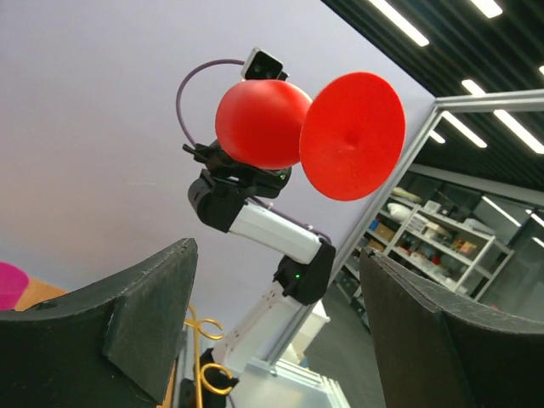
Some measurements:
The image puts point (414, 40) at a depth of 289.1 centimetres.
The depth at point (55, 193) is 79.3 centimetres.
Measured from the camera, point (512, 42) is 225.0 centimetres away.
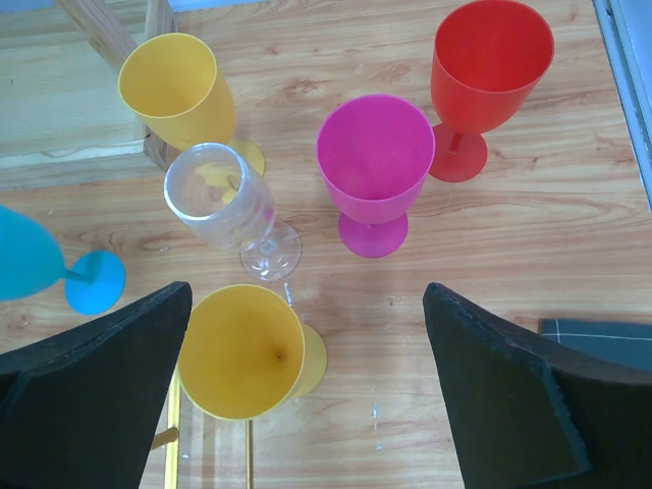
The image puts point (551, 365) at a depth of 7.4 centimetres.
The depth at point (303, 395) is 38.7 centimetres.
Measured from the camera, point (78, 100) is 52.3 centimetres away.
